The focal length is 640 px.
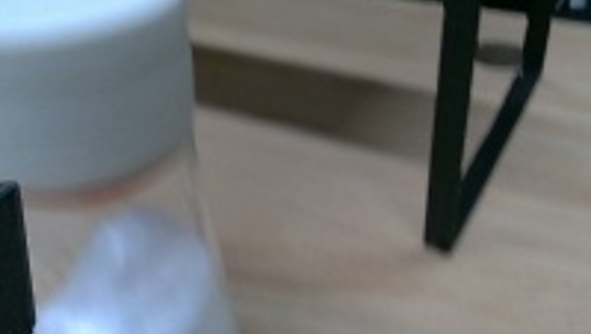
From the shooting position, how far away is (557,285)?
23.4cm

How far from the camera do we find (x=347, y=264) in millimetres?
245

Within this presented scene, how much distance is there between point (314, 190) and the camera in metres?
0.288

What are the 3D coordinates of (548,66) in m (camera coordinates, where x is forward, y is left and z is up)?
(0.395, -0.154, 0.062)

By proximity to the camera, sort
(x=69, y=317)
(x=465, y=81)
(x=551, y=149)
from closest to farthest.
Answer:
1. (x=69, y=317)
2. (x=465, y=81)
3. (x=551, y=149)

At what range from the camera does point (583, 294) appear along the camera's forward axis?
23.0 centimetres

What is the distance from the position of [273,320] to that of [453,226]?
78 millimetres

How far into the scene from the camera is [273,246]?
25.5 cm

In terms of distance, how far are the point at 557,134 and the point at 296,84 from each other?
14.7 centimetres

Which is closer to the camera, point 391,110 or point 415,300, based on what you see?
point 415,300

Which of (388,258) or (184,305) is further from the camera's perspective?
(388,258)

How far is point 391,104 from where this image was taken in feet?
1.174

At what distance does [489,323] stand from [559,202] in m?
0.084

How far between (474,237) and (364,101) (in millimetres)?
126

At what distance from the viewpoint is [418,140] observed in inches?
12.71

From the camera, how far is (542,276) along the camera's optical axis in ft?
0.781

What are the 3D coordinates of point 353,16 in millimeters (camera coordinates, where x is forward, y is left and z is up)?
(490, -44, 115)

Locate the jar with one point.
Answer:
(98,232)
